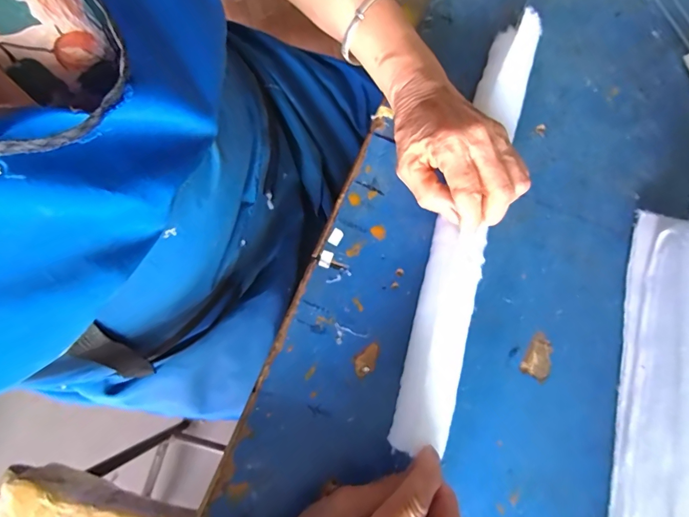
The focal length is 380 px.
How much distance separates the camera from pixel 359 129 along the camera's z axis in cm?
43.2

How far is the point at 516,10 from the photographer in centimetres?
33.1

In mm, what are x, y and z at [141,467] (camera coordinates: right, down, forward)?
(-391, 401, 792)

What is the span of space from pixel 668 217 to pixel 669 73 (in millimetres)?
146

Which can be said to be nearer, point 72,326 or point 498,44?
point 72,326

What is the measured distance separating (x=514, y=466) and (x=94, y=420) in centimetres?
102.9

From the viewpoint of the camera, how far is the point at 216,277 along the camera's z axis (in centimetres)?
31.8

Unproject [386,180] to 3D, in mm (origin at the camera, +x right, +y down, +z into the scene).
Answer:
(34, -63, 301)

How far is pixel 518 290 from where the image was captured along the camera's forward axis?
0.919 ft

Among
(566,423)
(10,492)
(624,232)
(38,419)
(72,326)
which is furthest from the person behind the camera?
(38,419)

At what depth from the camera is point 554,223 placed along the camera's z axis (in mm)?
290

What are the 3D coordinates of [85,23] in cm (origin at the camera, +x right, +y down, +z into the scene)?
(-10.1, -9.2, 15.2)

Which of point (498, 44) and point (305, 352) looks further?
point (498, 44)

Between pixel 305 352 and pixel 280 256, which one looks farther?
pixel 280 256

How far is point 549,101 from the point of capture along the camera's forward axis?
1.029ft

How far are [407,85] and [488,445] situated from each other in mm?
260

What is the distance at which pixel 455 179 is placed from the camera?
0.236 m

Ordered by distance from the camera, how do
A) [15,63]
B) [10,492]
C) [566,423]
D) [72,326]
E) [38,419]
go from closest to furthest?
[15,63]
[72,326]
[566,423]
[10,492]
[38,419]

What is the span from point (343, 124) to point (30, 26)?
0.309 metres

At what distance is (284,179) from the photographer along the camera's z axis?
373 millimetres

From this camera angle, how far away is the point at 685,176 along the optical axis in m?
0.288

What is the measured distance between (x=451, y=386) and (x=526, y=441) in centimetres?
6.4

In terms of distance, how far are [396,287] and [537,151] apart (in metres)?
0.167
